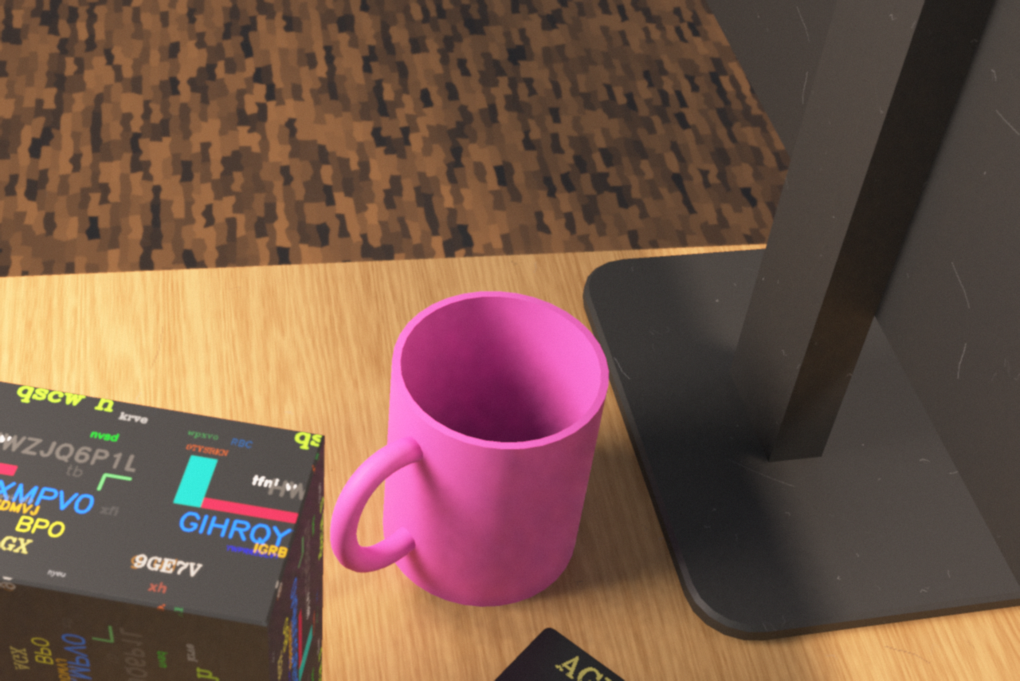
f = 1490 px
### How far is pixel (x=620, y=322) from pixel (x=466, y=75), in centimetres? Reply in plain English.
As the crow flies, pixel (x=620, y=322) to pixel (x=466, y=75) is 173.9 centimetres.

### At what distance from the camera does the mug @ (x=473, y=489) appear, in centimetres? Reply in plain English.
Seen from the camera, the mug @ (x=473, y=489) lies at a depth of 54.6 centimetres.

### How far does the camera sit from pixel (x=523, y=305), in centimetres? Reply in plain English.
The depth of pixel (x=523, y=305) is 58.5 centimetres.

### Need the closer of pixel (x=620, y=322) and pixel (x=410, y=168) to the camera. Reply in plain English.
Out of pixel (x=620, y=322) and pixel (x=410, y=168), closest to the camera is pixel (x=620, y=322).

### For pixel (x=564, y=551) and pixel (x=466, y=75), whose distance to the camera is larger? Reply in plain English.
Given pixel (x=564, y=551) and pixel (x=466, y=75), the farther one from the lens is pixel (x=466, y=75).

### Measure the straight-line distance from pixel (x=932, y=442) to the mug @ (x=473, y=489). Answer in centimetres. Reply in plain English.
A string stretched from pixel (x=932, y=442) to the mug @ (x=473, y=489) would measure 23.8 centimetres.

